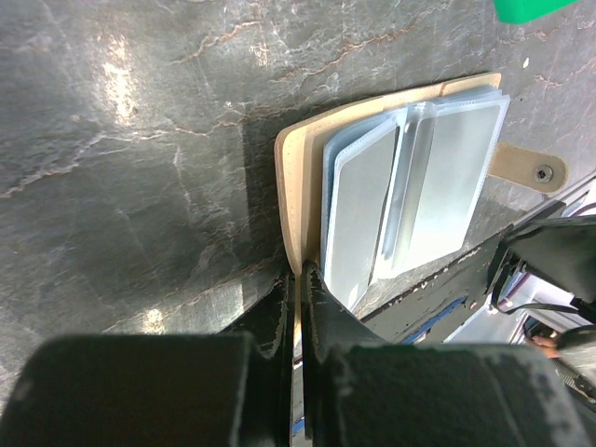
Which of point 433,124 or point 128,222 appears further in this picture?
point 433,124

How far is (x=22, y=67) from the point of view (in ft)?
0.227

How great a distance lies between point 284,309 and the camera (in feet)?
0.313

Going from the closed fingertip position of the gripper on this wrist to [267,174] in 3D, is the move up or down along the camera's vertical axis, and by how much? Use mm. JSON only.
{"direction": "up", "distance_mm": 36}

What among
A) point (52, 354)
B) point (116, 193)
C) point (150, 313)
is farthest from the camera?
point (150, 313)

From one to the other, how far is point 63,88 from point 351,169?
3.16 inches

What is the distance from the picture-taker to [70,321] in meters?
0.098

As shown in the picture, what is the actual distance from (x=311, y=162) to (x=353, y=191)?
0.020 meters

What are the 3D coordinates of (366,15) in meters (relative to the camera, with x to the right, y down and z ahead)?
(0.021, -0.069, 0.120)

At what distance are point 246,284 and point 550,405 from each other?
11.8 cm

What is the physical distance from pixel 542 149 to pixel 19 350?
389 mm

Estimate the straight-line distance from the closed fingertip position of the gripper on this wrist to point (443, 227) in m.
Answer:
0.098

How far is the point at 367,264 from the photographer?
6.79 inches

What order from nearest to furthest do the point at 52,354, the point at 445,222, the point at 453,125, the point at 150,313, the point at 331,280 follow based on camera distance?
the point at 52,354, the point at 150,313, the point at 331,280, the point at 453,125, the point at 445,222

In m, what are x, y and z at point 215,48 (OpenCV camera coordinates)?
(-0.022, -0.045, 0.092)

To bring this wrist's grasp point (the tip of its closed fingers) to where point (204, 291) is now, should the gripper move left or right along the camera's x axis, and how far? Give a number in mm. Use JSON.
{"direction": "left", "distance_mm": 32}

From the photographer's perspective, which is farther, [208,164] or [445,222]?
[445,222]

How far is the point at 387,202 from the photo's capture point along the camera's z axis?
0.544 ft

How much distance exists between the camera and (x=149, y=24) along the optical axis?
0.262 ft

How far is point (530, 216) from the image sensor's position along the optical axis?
1.366 ft

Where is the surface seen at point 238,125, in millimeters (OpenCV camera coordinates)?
(-19, -29, 107)

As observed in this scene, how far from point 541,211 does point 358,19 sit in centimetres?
43.5

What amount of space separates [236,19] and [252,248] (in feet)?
0.242

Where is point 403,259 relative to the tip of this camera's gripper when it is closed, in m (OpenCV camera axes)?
(0.056, -0.001, 0.048)

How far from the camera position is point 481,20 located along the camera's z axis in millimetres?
168

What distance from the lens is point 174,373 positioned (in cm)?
3.1

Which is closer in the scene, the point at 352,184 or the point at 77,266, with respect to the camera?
the point at 77,266
